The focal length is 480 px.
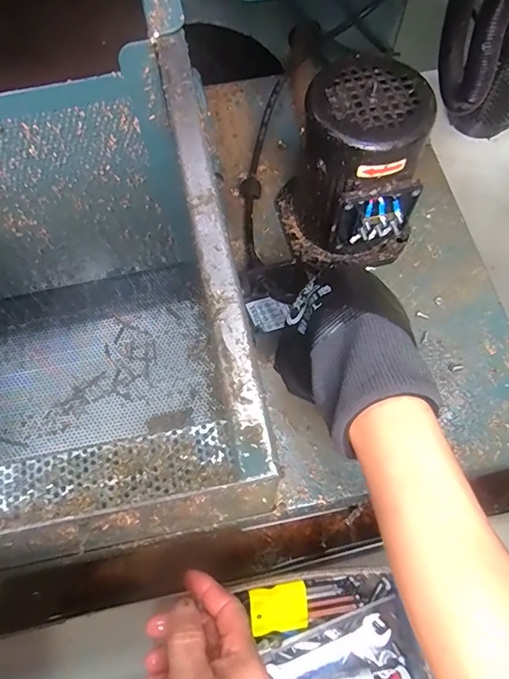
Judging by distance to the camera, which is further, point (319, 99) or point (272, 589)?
point (272, 589)

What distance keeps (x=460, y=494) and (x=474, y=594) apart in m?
0.045

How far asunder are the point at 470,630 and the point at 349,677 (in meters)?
0.408

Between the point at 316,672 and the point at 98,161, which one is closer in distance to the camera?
the point at 98,161

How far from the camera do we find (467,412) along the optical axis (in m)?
0.421

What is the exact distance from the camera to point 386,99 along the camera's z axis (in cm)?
36.0

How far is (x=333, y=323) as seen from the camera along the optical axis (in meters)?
0.302

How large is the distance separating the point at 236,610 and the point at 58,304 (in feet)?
1.109

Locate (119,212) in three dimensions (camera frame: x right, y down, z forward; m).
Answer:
(-0.107, -0.100, 0.375)

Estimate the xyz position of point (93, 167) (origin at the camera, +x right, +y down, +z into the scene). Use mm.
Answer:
(-111, -119, 328)

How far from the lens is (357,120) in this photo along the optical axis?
1.169ft

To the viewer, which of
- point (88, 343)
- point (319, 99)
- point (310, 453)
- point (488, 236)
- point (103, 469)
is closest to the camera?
point (103, 469)

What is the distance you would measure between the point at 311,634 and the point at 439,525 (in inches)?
16.22

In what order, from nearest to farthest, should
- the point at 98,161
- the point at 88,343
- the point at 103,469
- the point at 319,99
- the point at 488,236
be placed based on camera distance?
the point at 103,469 → the point at 98,161 → the point at 319,99 → the point at 88,343 → the point at 488,236

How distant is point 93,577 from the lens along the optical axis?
58.3cm

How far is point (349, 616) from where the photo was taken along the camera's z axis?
0.568m

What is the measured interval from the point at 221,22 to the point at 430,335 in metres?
0.411

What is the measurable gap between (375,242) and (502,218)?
0.440 m

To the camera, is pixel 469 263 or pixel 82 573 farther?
pixel 82 573

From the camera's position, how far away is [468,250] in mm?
483

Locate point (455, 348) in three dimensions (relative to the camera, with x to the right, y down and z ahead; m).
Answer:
(0.188, 0.008, 0.444)

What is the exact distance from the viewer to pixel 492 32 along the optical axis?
477 millimetres

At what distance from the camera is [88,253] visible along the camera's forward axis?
41.2cm
